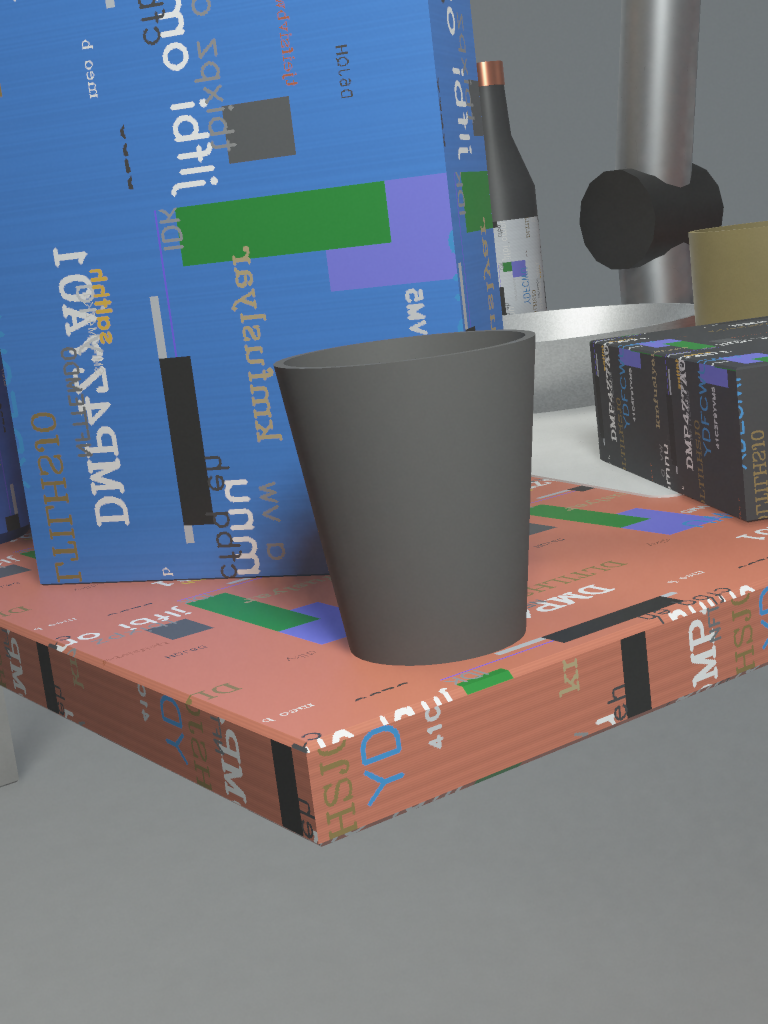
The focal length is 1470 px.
Input: Depth to the cup at (420, 487), please. Answer in a sentence.
Output: I'd say 16.2 inches.
Input: Pixel (466, 154) — depth? Answer in a sentence.
Output: I'd say 20.9 inches.
Input: Okay, pixel (316, 395) versus pixel (743, 367): which one's closer to the camera? Answer in a sentence.
Output: Pixel (316, 395) is closer to the camera.
Input: Pixel (17, 503) and pixel (188, 791): how much farther off is the second one? Answer in a sentence.
Output: Pixel (188, 791) sits 79.6 inches further back.
Input: What's the 3D distance the cup at (420, 487) to pixel (316, 395)? Tell me briefly.
Output: About 1.5 inches, straight-line.
Input: How far apart, point to point, are pixel (466, 154) and pixel (17, 503)? Tell me briefly.
Output: ~11.4 inches
